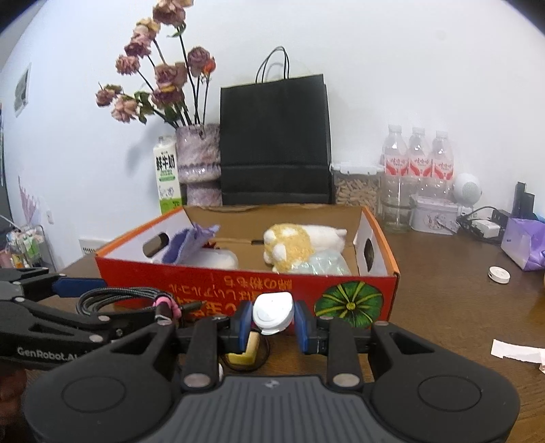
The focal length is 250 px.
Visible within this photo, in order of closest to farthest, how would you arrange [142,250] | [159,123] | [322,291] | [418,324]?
[322,291] → [418,324] → [142,250] → [159,123]

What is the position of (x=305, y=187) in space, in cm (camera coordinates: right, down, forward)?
(7.1, -12.9, 54.3)

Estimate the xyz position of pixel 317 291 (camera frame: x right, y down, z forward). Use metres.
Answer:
(0.036, 0.037, 0.205)

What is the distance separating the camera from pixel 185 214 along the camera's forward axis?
458mm

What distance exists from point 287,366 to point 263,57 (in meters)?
0.705

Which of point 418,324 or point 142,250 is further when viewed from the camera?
point 142,250

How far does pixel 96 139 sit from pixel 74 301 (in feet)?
2.866

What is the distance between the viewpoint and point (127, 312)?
0.138 metres

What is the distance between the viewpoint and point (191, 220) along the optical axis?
18.41 inches

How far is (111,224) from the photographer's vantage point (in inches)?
37.42

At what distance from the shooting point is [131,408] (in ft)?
0.131

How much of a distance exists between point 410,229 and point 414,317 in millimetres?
307

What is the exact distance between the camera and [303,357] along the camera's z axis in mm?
208

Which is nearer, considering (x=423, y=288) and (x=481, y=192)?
(x=423, y=288)

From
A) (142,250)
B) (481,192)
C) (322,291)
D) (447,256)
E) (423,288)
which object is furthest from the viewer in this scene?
(481,192)

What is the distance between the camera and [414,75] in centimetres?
45.4

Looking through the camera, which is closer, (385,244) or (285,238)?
(385,244)

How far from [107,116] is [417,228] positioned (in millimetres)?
1127

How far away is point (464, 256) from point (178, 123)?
2.411 feet

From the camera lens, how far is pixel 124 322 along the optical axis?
132mm

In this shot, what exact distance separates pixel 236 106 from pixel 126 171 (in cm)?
55.9

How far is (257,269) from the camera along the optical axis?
36.5 cm

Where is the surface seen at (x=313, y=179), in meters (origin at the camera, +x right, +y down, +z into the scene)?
(0.087, -0.144, 0.531)
